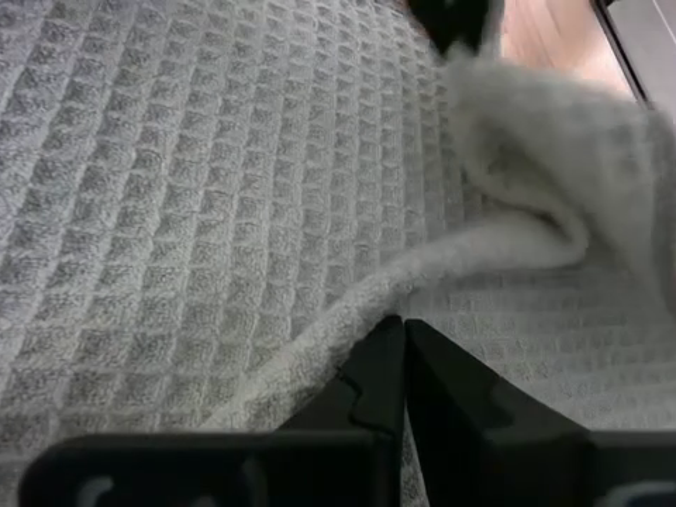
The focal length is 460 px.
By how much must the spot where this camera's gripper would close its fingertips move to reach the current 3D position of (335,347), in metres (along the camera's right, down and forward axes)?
(-0.016, 0.001, -0.003)

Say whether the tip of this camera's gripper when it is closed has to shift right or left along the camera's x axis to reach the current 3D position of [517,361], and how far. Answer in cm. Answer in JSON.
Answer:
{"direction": "right", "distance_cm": 3.8}

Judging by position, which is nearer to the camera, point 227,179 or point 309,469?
point 309,469

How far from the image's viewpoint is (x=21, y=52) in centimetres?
11.1

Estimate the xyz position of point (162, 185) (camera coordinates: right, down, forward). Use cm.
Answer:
(-4.3, -1.7, 11.4)

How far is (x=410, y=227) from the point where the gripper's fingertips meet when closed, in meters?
0.05

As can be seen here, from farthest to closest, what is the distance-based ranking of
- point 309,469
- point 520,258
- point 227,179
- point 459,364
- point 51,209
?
point 520,258 > point 227,179 > point 51,209 > point 459,364 > point 309,469

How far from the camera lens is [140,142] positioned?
0.12 meters

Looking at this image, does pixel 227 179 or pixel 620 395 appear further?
pixel 620 395

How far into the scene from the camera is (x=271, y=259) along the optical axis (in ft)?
0.39

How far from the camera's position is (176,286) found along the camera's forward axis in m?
0.11

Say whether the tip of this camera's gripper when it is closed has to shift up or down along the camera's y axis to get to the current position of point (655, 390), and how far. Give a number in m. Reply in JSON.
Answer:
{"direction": "down", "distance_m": 0.029}

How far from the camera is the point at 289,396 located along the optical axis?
0.10 m

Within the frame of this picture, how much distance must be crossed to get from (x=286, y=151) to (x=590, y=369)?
12.1 centimetres

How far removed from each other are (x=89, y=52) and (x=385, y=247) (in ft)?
0.30

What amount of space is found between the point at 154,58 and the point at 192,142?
27mm

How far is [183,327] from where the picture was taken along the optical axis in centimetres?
10.4

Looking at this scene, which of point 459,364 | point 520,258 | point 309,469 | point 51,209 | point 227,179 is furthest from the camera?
point 520,258

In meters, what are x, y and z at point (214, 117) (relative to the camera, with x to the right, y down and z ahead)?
(-0.034, -0.038, 0.129)

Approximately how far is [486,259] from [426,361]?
70mm

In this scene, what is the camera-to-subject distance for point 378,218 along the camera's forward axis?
140mm

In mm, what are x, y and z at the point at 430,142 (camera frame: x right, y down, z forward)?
(33, -40, 164)

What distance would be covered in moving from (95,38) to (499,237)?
0.13 m

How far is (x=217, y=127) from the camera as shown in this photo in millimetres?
128

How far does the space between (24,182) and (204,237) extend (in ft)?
0.13

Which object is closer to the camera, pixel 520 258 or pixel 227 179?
pixel 227 179

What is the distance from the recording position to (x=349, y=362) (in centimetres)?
8.0
